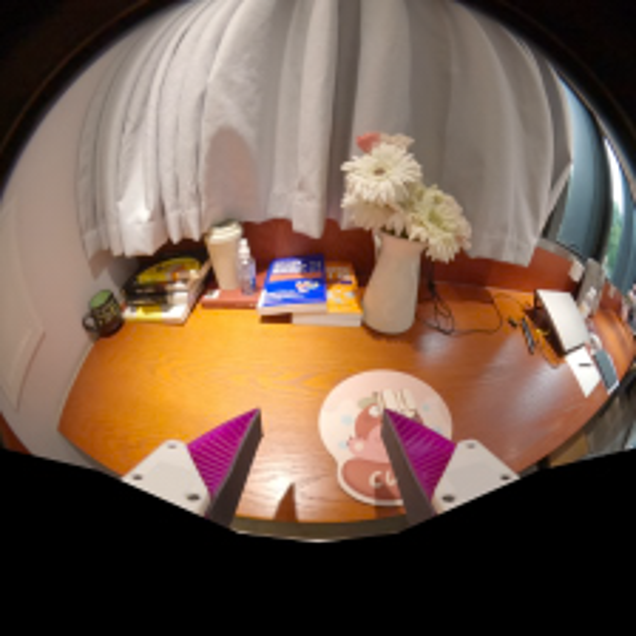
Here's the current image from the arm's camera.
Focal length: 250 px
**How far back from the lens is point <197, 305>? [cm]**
About 58.0 centimeters.

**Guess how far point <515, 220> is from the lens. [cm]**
That's 42.8 centimeters.

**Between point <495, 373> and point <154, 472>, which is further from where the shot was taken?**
point <495, 373>

